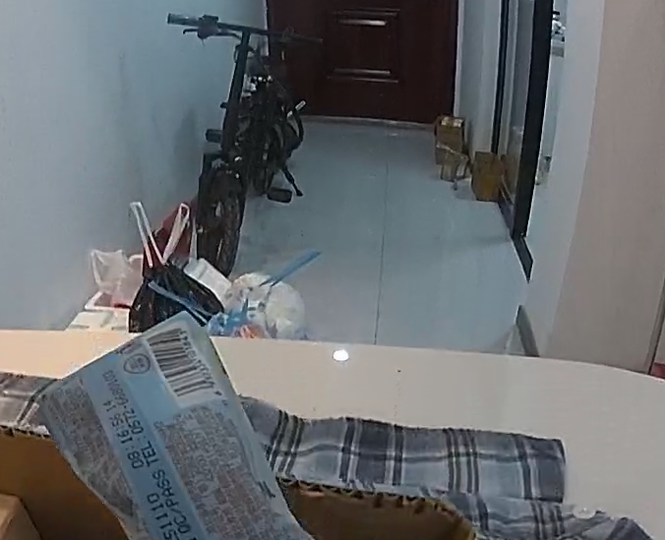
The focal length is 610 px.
### What distance separates the spot at [118, 29] from the camera, in m?
1.69 meters

### Range to the spot at [86, 7], in m?
1.47 meters

### The spot at [171, 26] and the spot at [6, 50]: which is further from the camera?
The spot at [171, 26]

